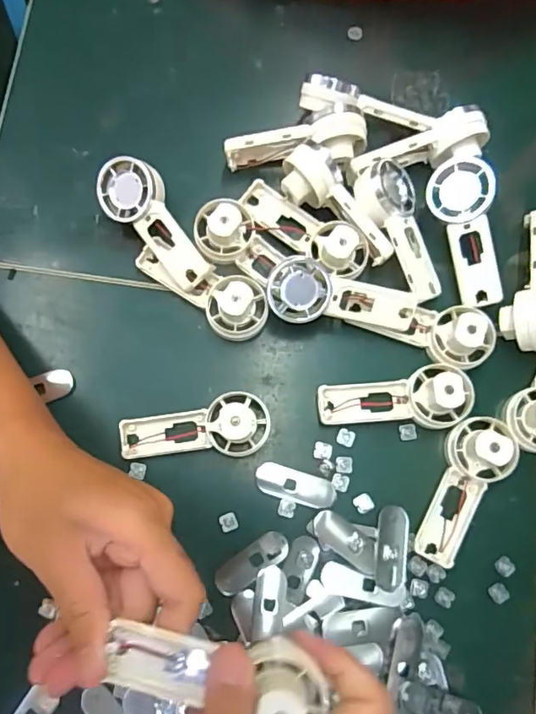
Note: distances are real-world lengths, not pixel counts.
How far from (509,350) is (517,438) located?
0.059 meters

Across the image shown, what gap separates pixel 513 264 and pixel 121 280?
10.55 inches

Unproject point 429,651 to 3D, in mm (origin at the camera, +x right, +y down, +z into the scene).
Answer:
(95, 175, 306)

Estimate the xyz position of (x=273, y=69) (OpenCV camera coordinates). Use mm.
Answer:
(2, -208, 402)

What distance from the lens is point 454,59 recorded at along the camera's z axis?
1.340 feet

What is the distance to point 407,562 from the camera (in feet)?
1.045

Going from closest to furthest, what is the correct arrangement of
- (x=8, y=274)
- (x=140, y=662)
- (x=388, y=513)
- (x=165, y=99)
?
(x=140, y=662) → (x=388, y=513) → (x=8, y=274) → (x=165, y=99)

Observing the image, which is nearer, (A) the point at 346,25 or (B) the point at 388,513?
(B) the point at 388,513

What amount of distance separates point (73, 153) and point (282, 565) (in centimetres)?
31.5

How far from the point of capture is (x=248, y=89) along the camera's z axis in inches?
15.76

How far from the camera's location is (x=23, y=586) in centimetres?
35.6

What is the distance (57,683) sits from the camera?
20.5cm

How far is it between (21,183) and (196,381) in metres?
0.188

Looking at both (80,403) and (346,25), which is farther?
(346,25)

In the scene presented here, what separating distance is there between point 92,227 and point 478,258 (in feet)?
0.845

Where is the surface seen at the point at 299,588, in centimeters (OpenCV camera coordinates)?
(1.9, 14.2, 31.4)

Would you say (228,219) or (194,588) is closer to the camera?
(194,588)

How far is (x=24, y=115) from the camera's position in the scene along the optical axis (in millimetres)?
392

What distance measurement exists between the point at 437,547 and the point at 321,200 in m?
0.230

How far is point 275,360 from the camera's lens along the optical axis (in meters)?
0.350

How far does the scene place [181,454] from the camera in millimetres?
329

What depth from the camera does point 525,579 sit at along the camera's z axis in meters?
0.322

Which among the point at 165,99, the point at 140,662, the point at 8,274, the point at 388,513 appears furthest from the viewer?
the point at 165,99
